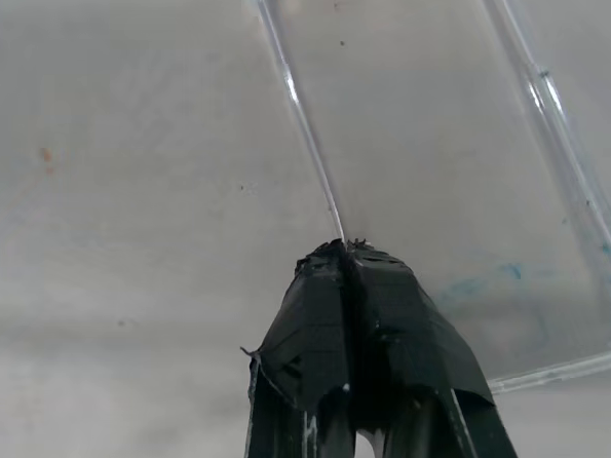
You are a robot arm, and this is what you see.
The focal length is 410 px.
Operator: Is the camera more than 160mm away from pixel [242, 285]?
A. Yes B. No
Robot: B.
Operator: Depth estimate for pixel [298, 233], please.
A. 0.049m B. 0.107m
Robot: B.
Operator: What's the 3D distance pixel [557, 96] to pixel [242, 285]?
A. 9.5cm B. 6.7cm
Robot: A.
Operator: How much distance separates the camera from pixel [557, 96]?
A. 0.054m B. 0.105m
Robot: B.
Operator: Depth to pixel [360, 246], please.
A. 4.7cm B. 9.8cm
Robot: B.
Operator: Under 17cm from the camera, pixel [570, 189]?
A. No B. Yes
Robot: B.
